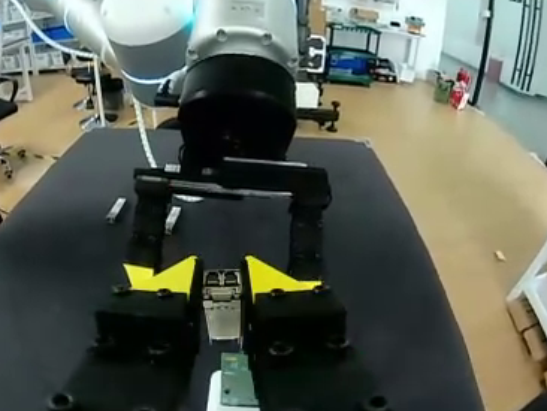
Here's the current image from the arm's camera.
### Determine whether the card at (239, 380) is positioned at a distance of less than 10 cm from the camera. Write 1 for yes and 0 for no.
0

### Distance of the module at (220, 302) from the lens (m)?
0.115 m

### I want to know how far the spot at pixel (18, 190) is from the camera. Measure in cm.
153.6 cm

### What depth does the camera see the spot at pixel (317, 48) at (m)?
3.053 m

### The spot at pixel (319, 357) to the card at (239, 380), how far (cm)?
14.6 cm

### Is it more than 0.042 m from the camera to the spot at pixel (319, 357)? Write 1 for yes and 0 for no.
1

